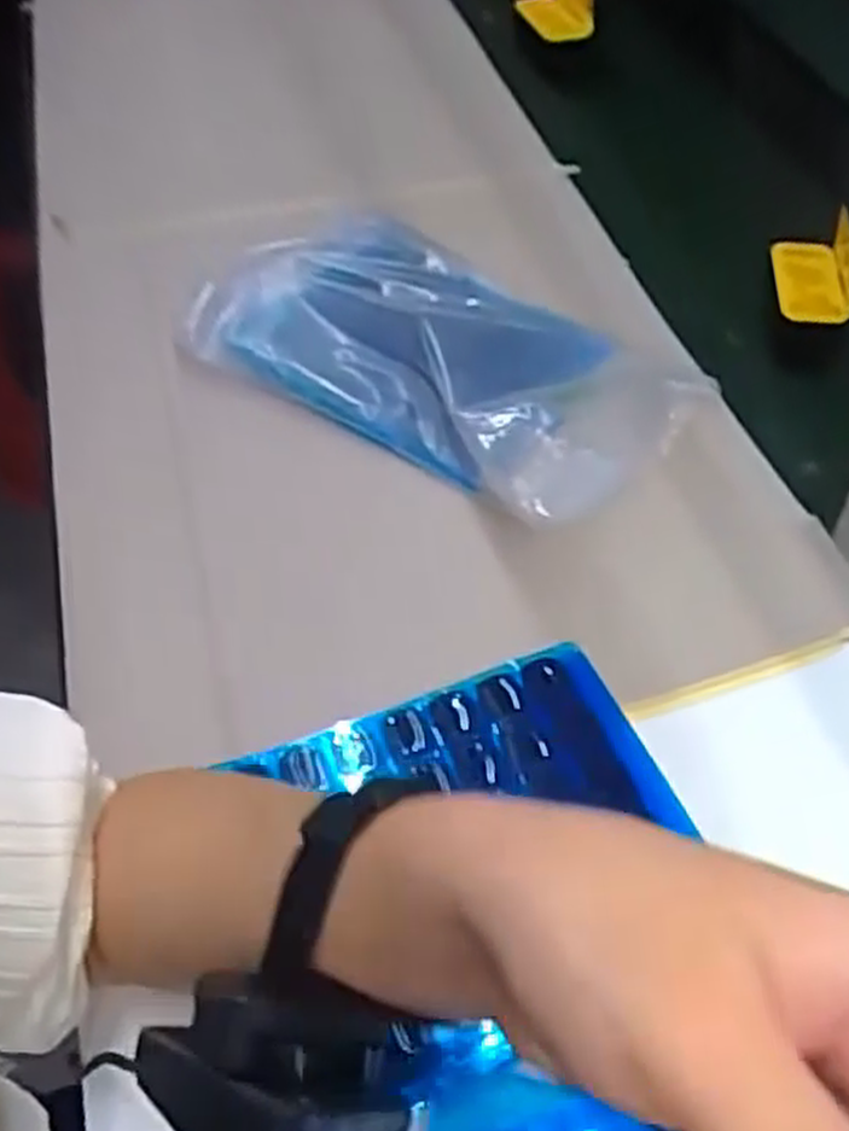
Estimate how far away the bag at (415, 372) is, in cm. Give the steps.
Endpoints: (237, 262), (648, 461)
Actual size ≈ 26.2 cm
Size in pixels = √((648 − 237)² + (461 − 262)²) = 457 px
Focal length ≈ 960 px
Depth = focal length × actual size / size in pixels = 960 × 26.2 / 457 = 55.0 cm
